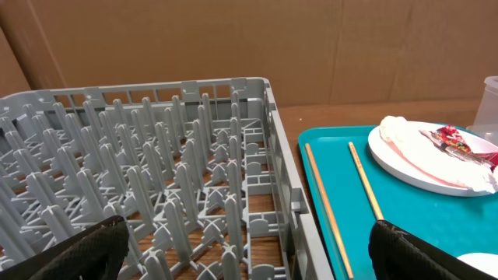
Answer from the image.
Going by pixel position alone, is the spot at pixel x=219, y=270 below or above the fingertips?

The spot at pixel x=219, y=270 appears below the fingertips in the photo.

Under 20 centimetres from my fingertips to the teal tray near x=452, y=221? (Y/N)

N

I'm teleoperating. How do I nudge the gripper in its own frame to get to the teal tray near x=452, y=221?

Move 23.8 centimetres to the right, 14.2 centimetres down and 15.1 centimetres forward.

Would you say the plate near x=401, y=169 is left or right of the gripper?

I'm going with right.

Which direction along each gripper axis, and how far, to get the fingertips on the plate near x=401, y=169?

The fingertips will meet the plate near x=401, y=169 after a gripper-frame move of 21.2 centimetres to the right, 11.8 centimetres down and 22.5 centimetres forward.

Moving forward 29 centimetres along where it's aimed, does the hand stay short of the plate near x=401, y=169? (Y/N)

N

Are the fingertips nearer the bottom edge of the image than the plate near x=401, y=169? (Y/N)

Y.

